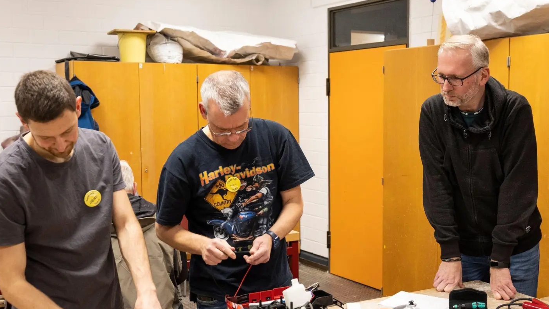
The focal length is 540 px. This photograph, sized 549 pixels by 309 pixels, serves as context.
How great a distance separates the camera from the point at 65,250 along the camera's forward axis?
1.62 metres

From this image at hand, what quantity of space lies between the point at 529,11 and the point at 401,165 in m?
1.20

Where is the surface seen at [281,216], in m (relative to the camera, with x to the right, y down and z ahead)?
(0.03, 0.23, 2.02)

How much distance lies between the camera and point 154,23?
469 centimetres

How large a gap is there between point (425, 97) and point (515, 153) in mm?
1533

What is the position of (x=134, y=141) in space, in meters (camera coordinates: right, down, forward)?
(-1.19, -0.11, 4.65)

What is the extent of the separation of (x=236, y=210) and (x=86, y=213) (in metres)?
0.52

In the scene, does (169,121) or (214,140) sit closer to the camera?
(214,140)

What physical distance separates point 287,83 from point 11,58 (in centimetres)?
248

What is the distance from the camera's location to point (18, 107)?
1.48 metres

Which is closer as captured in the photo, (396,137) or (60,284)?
(60,284)

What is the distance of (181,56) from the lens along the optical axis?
4886mm

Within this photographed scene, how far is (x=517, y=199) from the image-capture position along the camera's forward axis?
6.36 ft

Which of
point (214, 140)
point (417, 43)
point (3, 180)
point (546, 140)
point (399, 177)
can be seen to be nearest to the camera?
point (3, 180)

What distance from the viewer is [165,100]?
4.77 m

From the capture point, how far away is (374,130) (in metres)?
4.59

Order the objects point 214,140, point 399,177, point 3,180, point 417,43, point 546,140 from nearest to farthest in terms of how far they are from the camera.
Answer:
1. point 3,180
2. point 214,140
3. point 546,140
4. point 399,177
5. point 417,43

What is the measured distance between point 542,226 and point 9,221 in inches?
103

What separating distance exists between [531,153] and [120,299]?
152 centimetres

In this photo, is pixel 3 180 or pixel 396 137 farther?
pixel 396 137

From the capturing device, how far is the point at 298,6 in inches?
215

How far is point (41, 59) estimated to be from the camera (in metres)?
4.72

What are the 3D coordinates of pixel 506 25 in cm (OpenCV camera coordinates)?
(128, -71, 300)
